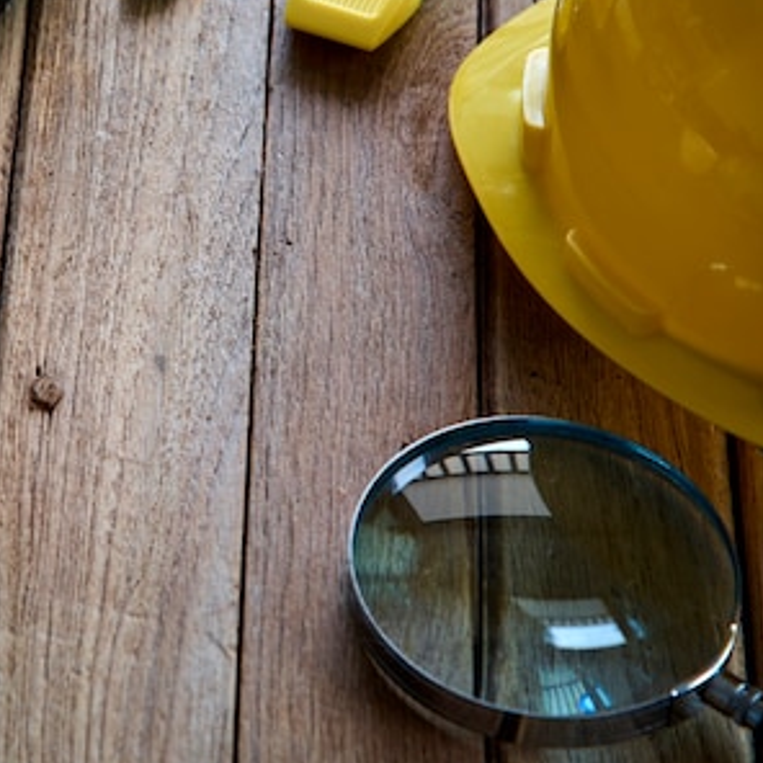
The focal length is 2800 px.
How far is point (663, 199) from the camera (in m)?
0.736
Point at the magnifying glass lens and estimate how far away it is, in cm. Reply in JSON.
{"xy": [542, 578], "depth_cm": 71.1}
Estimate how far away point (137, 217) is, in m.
0.799
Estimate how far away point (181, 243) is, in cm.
79.4
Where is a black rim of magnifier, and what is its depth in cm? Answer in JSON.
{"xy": [503, 715], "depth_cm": 68.8}
